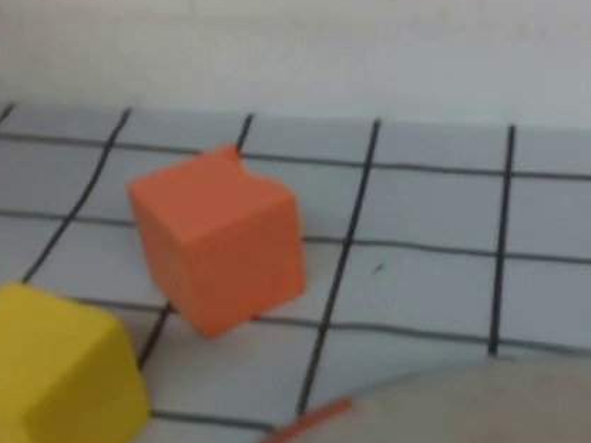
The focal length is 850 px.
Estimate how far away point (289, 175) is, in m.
0.308
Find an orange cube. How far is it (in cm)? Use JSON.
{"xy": [220, 228], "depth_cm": 23.0}
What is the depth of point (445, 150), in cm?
31.5
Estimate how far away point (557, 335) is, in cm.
24.7
